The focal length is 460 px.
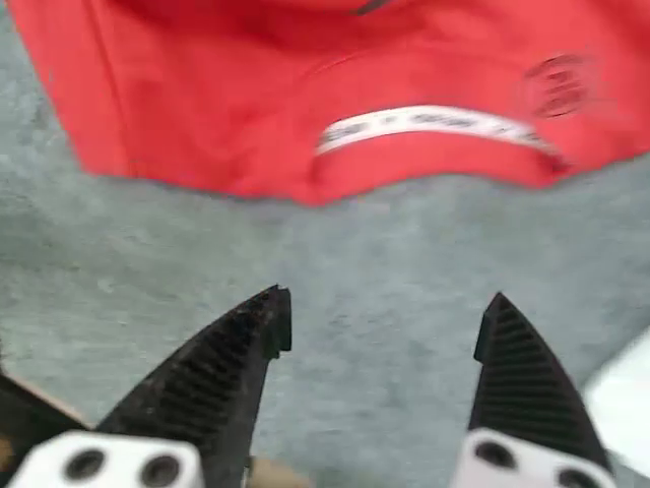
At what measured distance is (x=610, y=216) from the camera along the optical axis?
210 millimetres

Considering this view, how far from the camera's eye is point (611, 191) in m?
0.206

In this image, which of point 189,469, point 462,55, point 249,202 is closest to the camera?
point 189,469

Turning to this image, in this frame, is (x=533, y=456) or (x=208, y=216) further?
(x=208, y=216)

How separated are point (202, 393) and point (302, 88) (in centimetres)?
13.7

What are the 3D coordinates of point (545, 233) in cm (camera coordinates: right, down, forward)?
(10.5, -0.2, 21.4)

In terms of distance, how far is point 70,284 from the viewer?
0.754 feet

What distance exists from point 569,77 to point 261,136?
0.422 feet

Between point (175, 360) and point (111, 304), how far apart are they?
154 millimetres

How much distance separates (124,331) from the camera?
241 millimetres

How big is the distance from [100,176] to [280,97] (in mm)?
89

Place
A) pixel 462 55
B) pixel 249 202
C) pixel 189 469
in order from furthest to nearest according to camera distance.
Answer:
pixel 249 202 > pixel 462 55 > pixel 189 469

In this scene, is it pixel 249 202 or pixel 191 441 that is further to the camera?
pixel 249 202

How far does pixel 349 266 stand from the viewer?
0.731ft

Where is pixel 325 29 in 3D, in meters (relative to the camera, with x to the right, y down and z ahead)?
(0.002, -0.081, 0.181)

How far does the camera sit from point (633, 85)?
0.620 ft

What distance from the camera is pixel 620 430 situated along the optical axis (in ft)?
0.747

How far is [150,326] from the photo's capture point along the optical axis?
239mm

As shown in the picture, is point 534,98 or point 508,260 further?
point 508,260

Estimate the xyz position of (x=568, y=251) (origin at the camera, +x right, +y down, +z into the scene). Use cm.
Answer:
(11.7, 0.6, 21.7)

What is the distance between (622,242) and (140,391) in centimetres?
21.7

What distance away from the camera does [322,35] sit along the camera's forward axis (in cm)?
18.2

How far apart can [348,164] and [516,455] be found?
5.72 inches
